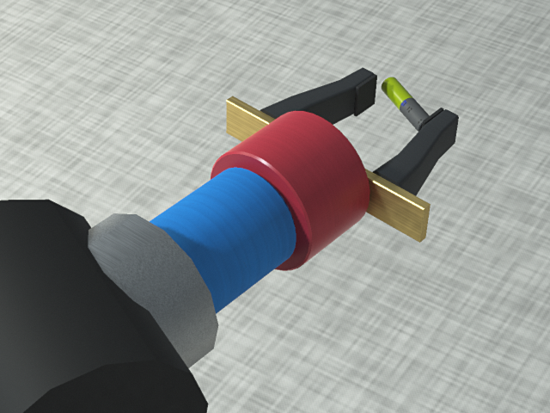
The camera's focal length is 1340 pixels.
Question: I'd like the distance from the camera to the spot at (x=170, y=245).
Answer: 602 millimeters.

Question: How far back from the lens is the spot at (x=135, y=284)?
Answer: 585 millimeters.

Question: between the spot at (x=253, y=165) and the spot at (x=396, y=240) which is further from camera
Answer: The spot at (x=396, y=240).

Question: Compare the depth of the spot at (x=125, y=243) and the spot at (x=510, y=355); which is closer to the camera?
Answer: The spot at (x=125, y=243).

